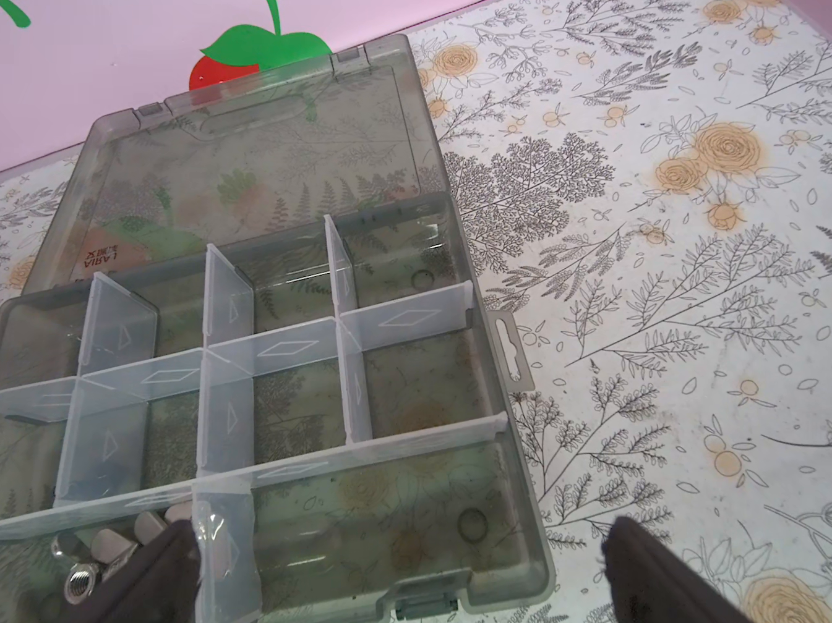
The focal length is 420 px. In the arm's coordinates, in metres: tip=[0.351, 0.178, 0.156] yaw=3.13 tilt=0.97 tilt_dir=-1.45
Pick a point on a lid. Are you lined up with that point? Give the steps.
Lid: at (226, 163)
Going straight down, the gripper lands at: (447, 543)
Gap right in the image ~ -0.175 m
Gap up in the image ~ 0.272 m
Image right, in the arm's axes = (cos(yaw), sin(yaw)) = (cos(3.13), sin(3.13)) = (-1.000, 0.012)
Image up, in the arm's axes = (-sin(yaw), cos(yaw)) = (-0.012, -1.000)
Move = gap right * image right + gap up * image up = -0.175 * (-1.000, 0.012) + 0.272 * (-0.012, -1.000) = (0.172, -0.274) m
Goal = tip + move = (0.351, 0.178) + (0.172, -0.274) = (0.523, -0.096) m
Distance to move = sqrt(0.172**2 + (-0.274)**2) = 0.324 m
Lined up (within 0.02 m)? 0.324 >= 0.02, so no
